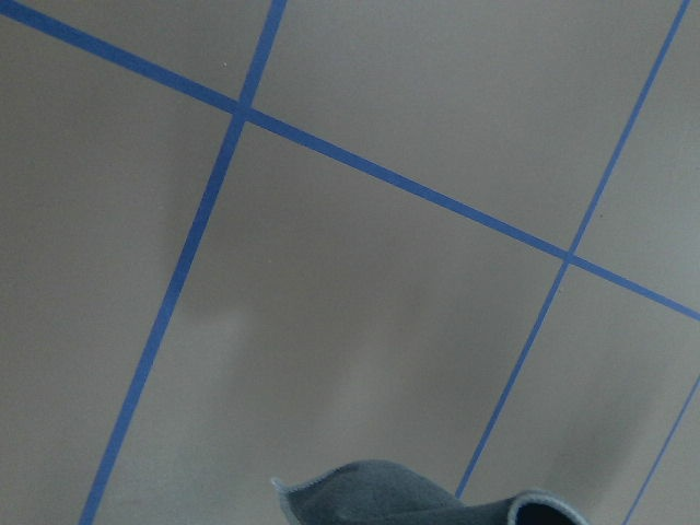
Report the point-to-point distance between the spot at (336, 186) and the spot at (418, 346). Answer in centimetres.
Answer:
18.7
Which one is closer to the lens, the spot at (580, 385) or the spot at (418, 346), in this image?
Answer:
spot at (418, 346)
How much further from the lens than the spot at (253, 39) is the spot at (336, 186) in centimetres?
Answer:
5.9
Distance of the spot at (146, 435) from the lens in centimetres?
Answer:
40.2
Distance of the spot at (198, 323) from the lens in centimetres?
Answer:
39.6
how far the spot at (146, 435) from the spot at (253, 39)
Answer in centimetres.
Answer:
31.1
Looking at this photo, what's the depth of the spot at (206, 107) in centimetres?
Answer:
35.5
